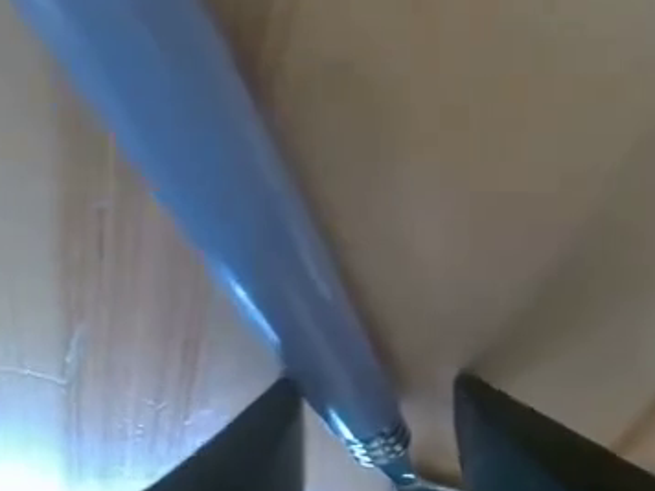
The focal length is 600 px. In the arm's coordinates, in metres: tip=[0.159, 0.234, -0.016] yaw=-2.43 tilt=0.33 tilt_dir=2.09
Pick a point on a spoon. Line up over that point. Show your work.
Spoon: pixel (214, 227)
Going straight down, the gripper lands at: (380, 417)
Error right in the picture ≈ -0.023 m
Error up in the picture ≈ 0.045 m
Picture right, in the arm's axes = (cos(yaw), sin(yaw)) = (cos(-2.43), sin(-2.43)) = (-0.757, -0.653)
Picture up, in the arm's axes = (-sin(yaw), cos(yaw)) = (0.653, -0.757)
Move = error right × picture right + error up × picture up = -0.023 × (-0.757, -0.653) + 0.045 × (0.653, -0.757) = (0.047, -0.019) m
New position = tip + move = (0.159, 0.234) + (0.047, -0.019) = (0.206, 0.215) m
Length of the move = √(0.047² + (-0.019)²) = 0.051 m
Lined up before the move (within 0.02 m)? 0.051 ≥ 0.02, so no
